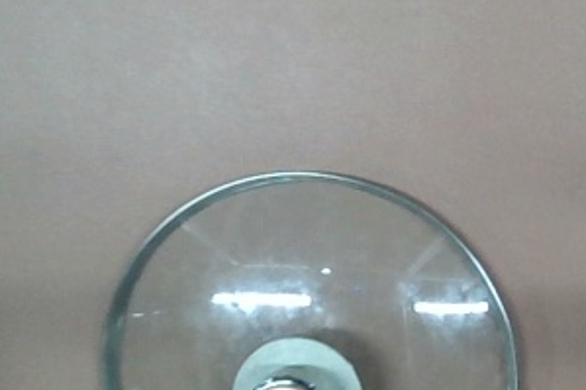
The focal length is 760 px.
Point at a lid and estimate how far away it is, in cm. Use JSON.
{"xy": [308, 357], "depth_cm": 40.0}
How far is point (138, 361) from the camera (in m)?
0.442
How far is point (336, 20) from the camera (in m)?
0.410
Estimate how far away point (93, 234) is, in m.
0.438
